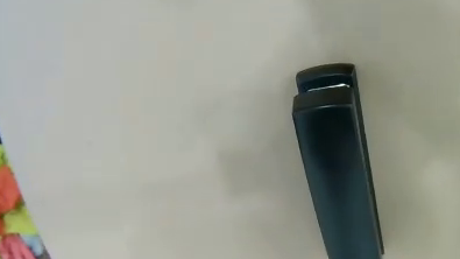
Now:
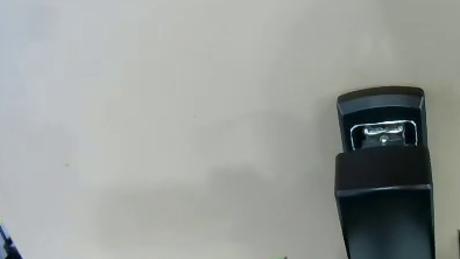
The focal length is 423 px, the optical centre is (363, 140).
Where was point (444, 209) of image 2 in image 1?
[379, 156]
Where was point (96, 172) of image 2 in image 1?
[117, 147]
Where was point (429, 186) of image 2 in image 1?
[350, 106]
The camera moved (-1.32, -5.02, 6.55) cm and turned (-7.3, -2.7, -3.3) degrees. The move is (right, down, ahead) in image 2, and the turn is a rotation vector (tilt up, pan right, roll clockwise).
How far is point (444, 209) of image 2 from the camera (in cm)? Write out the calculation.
In image 1: (379, 156)
Lens distortion: small
With the camera's turn undone = (379, 156) rotated by (7.3, 2.7, 3.3) degrees = (400, 103)
Disparity in y = 103 − 209 = -106 px
Pixels from centre = 103 − 140 = -37 px
Depth = (focal length × move down − pixels from centre × move ahead) ÷ disparity = (423 × (-5.02) − (-37) × 6.55) ÷ (-106) = (-2123.46 − (-242.35)) ÷ (-106) = -1881.11 ÷ (-106) = 17.7 cm
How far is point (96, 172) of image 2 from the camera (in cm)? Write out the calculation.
In image 1: (117, 147)
Lens distortion: too large to triangulate
Depth by eye ≈ 17.8 cm
